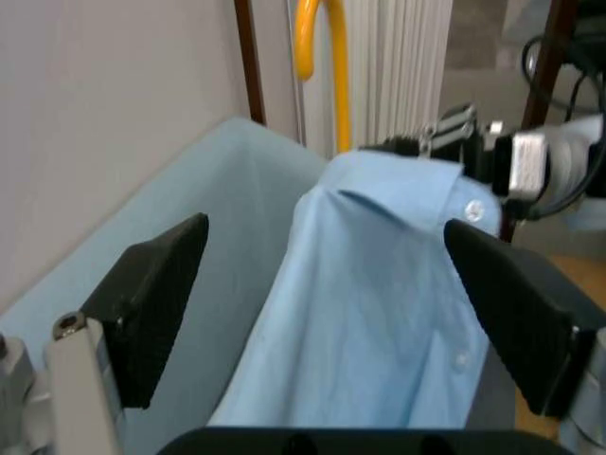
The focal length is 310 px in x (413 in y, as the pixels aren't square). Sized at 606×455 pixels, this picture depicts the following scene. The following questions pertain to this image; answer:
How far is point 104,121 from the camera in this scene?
0.555 m

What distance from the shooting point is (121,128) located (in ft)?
1.929

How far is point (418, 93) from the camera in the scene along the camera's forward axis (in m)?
0.947

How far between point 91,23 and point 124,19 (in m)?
0.069

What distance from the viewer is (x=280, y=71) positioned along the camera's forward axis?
3.924 ft

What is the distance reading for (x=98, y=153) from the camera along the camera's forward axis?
55.0 centimetres

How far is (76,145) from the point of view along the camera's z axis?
51.4 centimetres

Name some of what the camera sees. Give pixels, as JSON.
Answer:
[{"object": "hanger hook", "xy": [341, 76]}]

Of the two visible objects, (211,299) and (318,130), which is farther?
(318,130)

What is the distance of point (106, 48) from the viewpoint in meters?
0.546

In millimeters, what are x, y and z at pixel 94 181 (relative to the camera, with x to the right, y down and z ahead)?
(-369, -64, 546)

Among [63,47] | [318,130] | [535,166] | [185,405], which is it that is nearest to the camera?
[535,166]

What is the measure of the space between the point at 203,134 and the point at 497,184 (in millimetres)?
686

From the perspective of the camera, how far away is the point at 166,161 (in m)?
0.693

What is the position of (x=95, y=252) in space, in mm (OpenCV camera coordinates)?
(-339, 29, 504)

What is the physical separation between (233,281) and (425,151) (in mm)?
547

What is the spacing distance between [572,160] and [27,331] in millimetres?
638

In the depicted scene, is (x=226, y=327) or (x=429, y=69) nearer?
(x=226, y=327)
